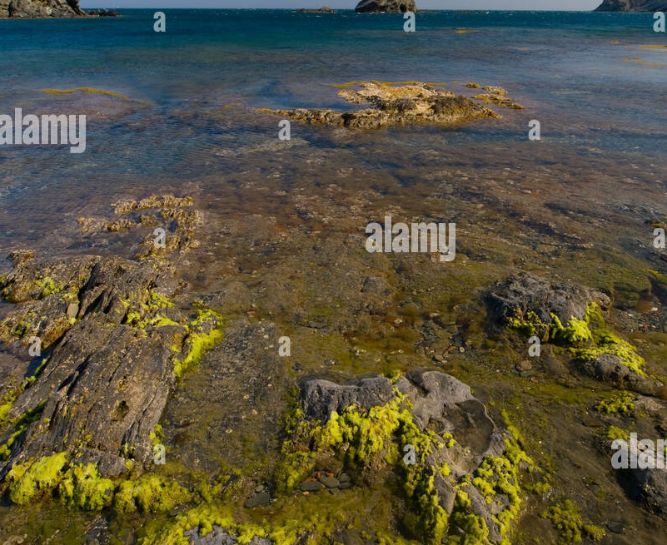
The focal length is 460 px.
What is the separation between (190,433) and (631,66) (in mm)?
61460

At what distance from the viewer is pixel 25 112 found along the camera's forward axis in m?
32.9

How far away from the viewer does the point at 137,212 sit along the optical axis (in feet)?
55.9

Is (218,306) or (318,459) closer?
(318,459)

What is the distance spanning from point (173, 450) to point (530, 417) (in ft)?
19.1

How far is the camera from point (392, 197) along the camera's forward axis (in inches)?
680

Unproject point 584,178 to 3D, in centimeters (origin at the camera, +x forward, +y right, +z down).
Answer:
(1804, 1068, -401)

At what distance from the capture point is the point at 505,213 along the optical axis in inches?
604

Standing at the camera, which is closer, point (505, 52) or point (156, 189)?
point (156, 189)

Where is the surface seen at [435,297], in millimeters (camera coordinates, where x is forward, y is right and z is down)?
(10987, 2532, 609)

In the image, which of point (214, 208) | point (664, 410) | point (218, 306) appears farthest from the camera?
point (214, 208)

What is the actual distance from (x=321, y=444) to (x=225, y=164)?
55.5 ft

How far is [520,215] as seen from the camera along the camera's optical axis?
1510cm

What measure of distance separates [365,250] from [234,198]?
264 inches

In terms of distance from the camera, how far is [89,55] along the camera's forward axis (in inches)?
2592

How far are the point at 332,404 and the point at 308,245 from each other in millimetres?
7062

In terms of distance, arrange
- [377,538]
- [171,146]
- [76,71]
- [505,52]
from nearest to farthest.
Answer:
[377,538], [171,146], [76,71], [505,52]

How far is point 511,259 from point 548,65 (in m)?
51.2

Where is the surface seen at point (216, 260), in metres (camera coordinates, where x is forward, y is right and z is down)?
(13.59, -3.11, -0.35)

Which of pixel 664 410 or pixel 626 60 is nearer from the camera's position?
pixel 664 410

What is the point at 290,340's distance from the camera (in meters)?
9.95

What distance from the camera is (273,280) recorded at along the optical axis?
12.4m

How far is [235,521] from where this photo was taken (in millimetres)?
6361
